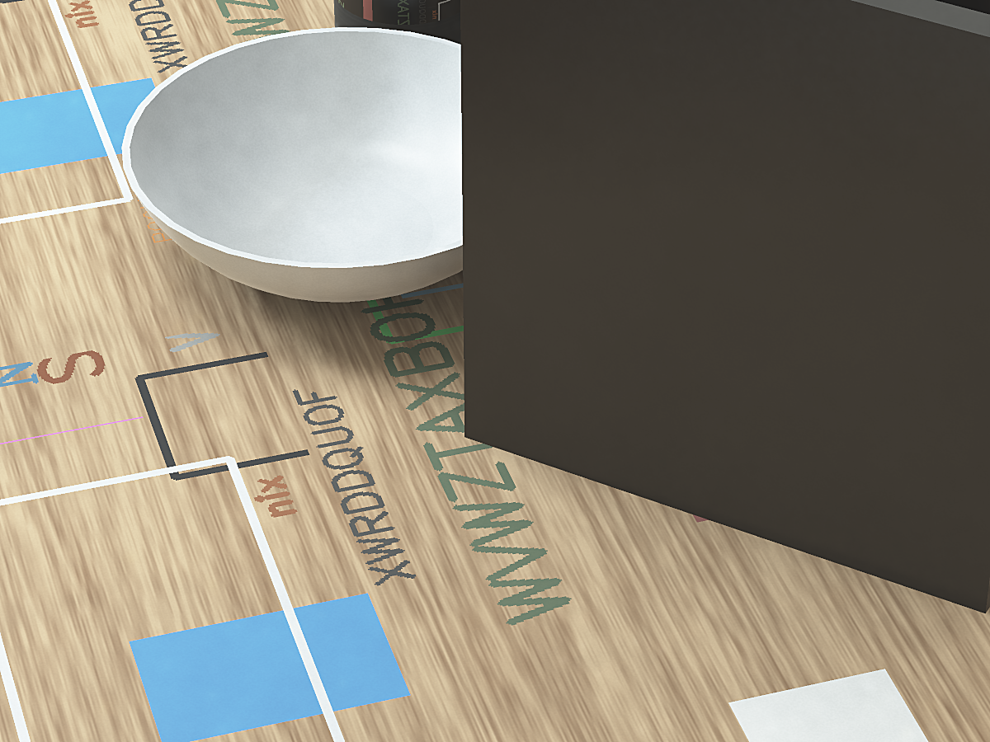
- Depth of the bowl seen at (x=310, y=162) from the viewer? [inches] Reply in plain English.
- Close to 51 inches.
- If I drew a straight line from pixel (x=638, y=358) to the bowl seen at (x=310, y=162), how long would it be? [inches] Reply in plain English.
- It comes to 10 inches.
- How far is pixel (x=328, y=53) from me, looking through this camera? [inches] Reply in plain English.
- That's 51 inches.
- How far away does pixel (x=862, y=270) sit from the point where this was shot? [inches] Reply in plain English.
- 41 inches.
- need distance pixel (x=867, y=270) to pixel (x=328, y=53)
[inches] Reply in plain English.
- They're about 13 inches apart.
- Pixel (x=867, y=270) is how far from the camera? [inches] Reply in plain English.
- Looks like 41 inches.
- I want to know how far pixel (x=548, y=245) is from the camera. [inches] Reply in plain English.
- Roughly 43 inches from the viewpoint.
- Based on this photo, what's the distance between pixel (x=959, y=379) and pixel (x=548, y=245)? [inches] Reply in plain English.
- About 6 inches apart.
